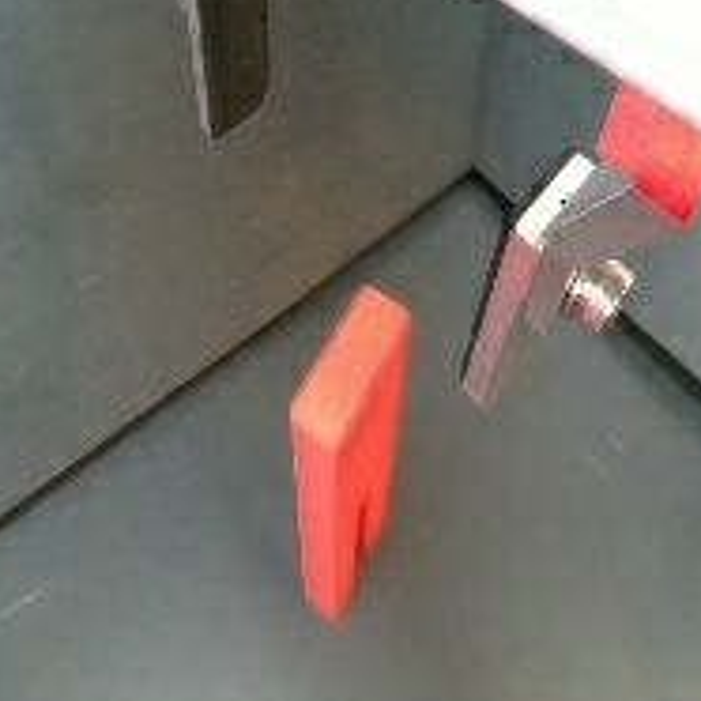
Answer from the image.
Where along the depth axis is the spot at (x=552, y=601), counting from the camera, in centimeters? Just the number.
23.6
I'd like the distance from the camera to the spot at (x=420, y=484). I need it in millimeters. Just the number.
257
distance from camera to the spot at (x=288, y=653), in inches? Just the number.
8.8
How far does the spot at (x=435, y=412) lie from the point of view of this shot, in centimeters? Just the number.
27.4
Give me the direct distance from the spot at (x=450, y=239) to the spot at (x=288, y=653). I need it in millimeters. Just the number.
183
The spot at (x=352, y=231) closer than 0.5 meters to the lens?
yes
